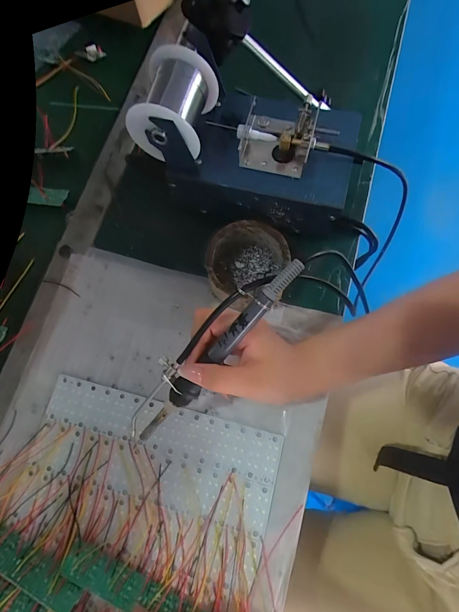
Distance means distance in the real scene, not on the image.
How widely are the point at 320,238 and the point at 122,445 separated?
0.31 metres

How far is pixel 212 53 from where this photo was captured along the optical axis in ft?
0.98

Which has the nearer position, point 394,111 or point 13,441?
point 13,441

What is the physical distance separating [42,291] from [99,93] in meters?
0.28

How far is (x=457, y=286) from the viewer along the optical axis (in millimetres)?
306

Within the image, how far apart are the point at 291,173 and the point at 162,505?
13.43 inches

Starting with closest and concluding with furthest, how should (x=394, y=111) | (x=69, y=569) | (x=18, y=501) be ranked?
1. (x=69, y=569)
2. (x=18, y=501)
3. (x=394, y=111)

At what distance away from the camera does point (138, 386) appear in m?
0.34

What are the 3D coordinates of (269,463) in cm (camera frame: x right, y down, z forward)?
(3.9, 15.2, 31.1)

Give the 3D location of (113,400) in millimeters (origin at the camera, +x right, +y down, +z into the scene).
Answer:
(-119, 97, 333)

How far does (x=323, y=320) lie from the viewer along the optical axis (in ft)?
1.13

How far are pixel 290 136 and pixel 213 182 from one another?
0.272 ft

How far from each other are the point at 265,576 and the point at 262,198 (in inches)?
13.70

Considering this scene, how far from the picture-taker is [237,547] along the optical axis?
0.972ft

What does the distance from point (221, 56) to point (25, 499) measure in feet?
1.51

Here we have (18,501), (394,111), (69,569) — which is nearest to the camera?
(69,569)

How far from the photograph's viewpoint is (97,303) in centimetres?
36.1

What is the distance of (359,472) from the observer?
427mm

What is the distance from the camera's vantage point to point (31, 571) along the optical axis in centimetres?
28.3

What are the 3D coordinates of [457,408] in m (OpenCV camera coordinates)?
(0.280, 0.126, 0.395)

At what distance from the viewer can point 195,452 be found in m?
0.32

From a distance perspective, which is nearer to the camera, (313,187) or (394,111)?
(313,187)
